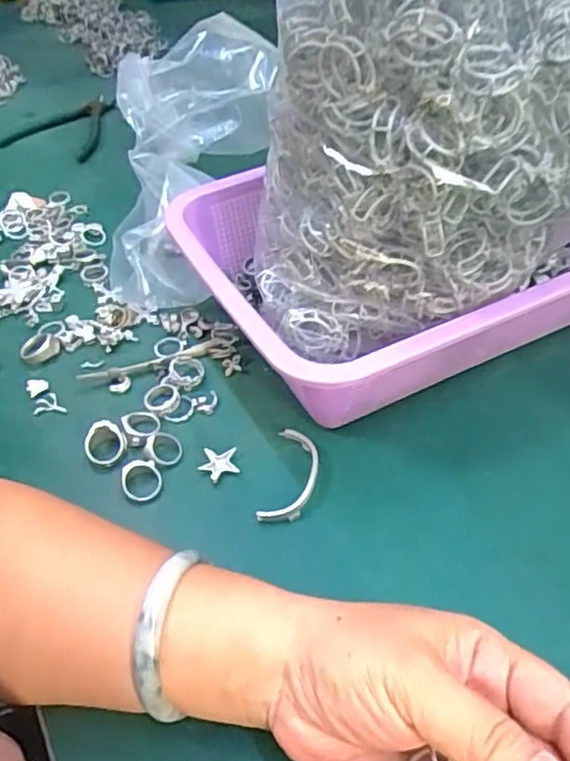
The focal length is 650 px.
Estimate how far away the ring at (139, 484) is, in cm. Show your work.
Endpoints: (142, 459), (142, 504)
Actual span ≈ 2.7 cm
Span in pixels = 504 - 459 = 45 px
Depth = focal length × actual span / span in pixels = 650 × 2.7 / 45 = 39.0 cm
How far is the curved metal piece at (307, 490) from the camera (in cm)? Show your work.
Endpoints: (297, 431), (271, 523)
Actual span ≈ 5.7 cm
Span in pixels = √((297 - 271)² + (523 - 431)²) = 96 px
Depth = focal length × actual span / span in pixels = 650 × 5.7 / 96 = 38.6 cm
